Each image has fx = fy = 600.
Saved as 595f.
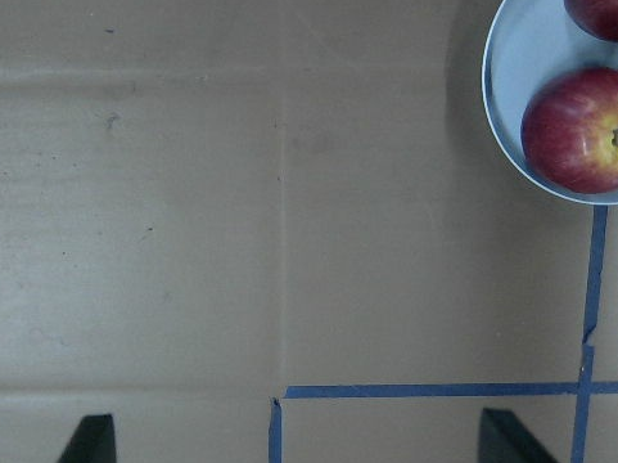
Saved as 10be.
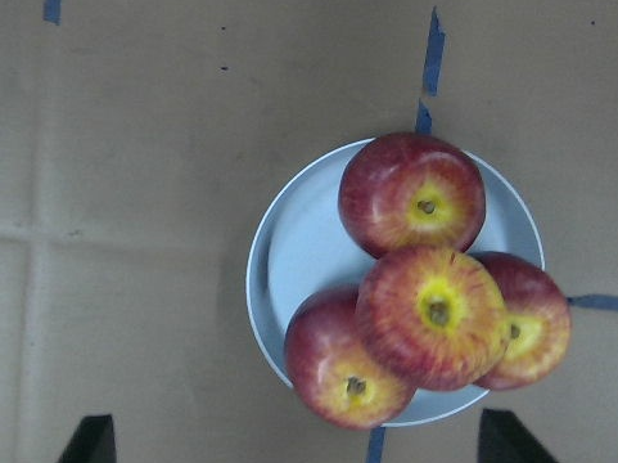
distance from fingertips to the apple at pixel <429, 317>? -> From the end effector fingertips to the apple at pixel <429, 317> it is 5.3 in.
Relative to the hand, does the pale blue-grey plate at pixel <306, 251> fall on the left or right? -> With respect to the fingers, the pale blue-grey plate at pixel <306, 251> is located on the right.
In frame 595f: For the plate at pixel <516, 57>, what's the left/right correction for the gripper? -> Taken left-right from the claw, the plate at pixel <516, 57> is located 6.7 in to the right.
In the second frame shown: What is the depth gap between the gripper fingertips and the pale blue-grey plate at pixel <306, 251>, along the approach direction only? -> Looking down the gripper's axis, the fingertips are behind the pale blue-grey plate at pixel <306, 251> by 8.6 in.
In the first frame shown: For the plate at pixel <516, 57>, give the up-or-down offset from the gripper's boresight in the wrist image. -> The up/down offset of the plate at pixel <516, 57> from the tool axis, in the gripper frame, is 5.4 in up.
